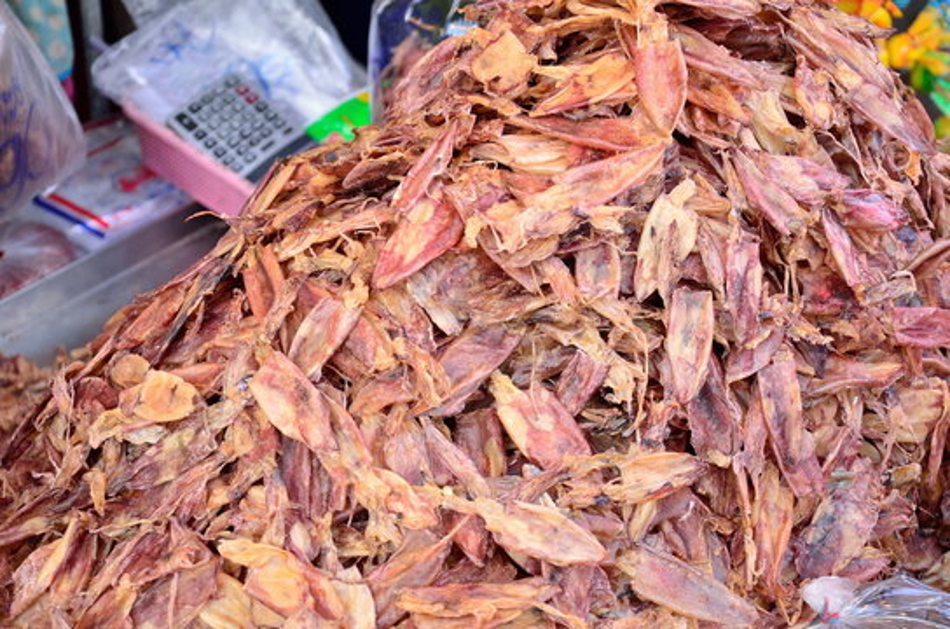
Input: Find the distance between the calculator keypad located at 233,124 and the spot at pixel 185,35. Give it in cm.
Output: 13.1 cm
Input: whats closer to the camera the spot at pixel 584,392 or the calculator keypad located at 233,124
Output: the spot at pixel 584,392
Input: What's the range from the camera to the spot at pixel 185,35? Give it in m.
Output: 1.571 m
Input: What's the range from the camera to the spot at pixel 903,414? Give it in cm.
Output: 94.6 cm
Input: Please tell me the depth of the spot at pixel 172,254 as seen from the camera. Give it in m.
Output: 1.456 m
